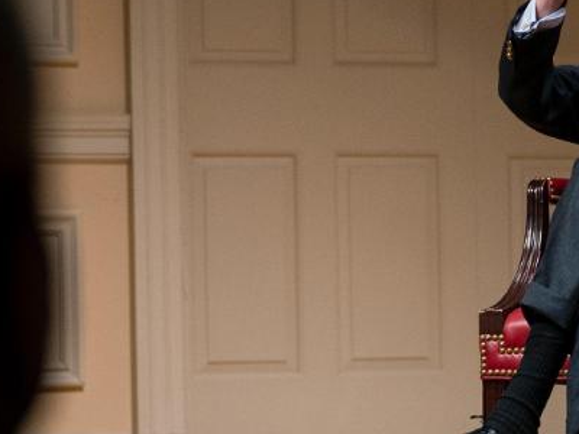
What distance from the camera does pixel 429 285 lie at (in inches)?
403

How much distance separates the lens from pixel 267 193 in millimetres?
10083

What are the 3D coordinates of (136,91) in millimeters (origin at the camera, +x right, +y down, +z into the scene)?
(-387, -317, 9611)

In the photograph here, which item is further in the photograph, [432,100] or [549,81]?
[432,100]

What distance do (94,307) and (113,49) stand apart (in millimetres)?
661

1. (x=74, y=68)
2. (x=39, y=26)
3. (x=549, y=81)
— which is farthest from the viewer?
(x=74, y=68)

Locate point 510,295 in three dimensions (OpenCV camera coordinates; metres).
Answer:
(0.37, 0.13, 6.33)

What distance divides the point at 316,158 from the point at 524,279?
368 centimetres

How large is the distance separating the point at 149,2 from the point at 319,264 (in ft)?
3.03

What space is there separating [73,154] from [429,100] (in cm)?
114

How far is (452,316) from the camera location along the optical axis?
10237 mm

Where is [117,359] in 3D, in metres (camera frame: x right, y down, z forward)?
(-0.44, 0.37, 9.72)

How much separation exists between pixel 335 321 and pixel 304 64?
0.69 m

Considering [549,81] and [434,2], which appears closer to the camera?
[549,81]

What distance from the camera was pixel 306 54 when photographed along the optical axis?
400 inches

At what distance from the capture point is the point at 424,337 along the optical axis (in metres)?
10.2

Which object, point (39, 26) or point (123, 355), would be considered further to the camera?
point (123, 355)

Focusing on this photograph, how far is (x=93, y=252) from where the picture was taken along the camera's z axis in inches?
381

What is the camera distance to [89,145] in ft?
31.6

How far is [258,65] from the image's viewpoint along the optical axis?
10120 mm

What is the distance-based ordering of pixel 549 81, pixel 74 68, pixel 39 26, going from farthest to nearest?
pixel 74 68 → pixel 549 81 → pixel 39 26

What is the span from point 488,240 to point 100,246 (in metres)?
1.18

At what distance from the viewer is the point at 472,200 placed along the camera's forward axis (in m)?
10.3
